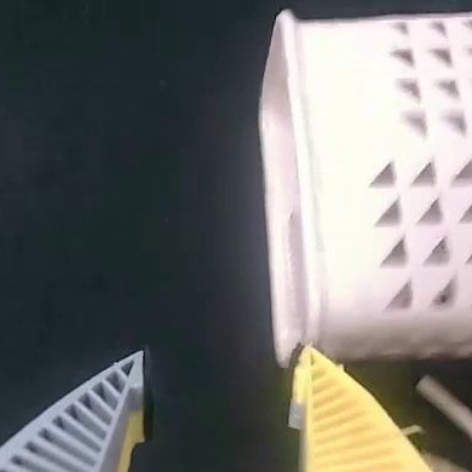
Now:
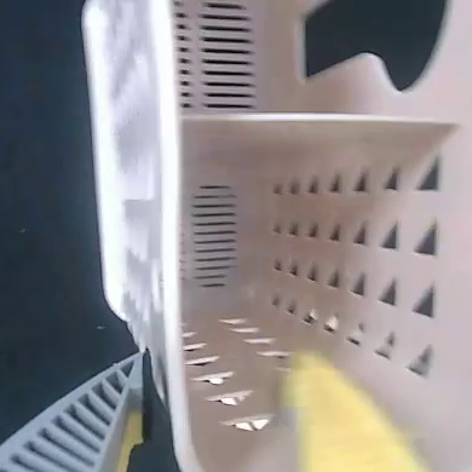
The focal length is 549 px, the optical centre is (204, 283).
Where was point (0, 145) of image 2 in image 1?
[155, 155]
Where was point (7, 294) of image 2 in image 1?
[114, 283]
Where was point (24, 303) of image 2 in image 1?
[128, 295]
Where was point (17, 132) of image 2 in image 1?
[174, 149]
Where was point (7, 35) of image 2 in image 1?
[191, 76]
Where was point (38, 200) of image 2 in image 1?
[173, 208]
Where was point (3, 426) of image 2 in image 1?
hidden
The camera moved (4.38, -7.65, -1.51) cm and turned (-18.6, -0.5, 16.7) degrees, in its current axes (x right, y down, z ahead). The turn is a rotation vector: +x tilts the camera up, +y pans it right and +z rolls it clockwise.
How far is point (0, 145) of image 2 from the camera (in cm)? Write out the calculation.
In image 1: (155, 155)
Lens distortion: small
Corrected for the turn = (155, 155) rotated by (18.6, 0.5, -16.7) degrees = (86, -30)
Parallax in y = -30 - 145 = -175 px
Pixels from centre = -30 - 283 = -313 px
Depth = (focal length × move down - pixels from centre × move ahead) / parallax = (549 × (-7.65) - (-313) × (-1.51)) / (-175) = (-4199.85 - 472.63) / (-175) = -4672.48 / (-175) = 26.7 cm
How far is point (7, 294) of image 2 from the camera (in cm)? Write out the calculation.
In image 1: (114, 283)
Lens distortion: small
Corrected for the turn = (114, 283) rotated by (18.6, 0.5, -16.7) degrees = (92, 128)
Parallax in y = 128 - 294 = -166 px
Pixels from centre = 128 - 283 = -155 px
Depth = (focal length × move down - pixels from centre × move ahead) / parallax = (549 × (-7.65) - (-155) × (-1.51)) / (-166) = (-4199.85 - 234.05) / (-166) = -4433.9 / (-166) = 26.7 cm
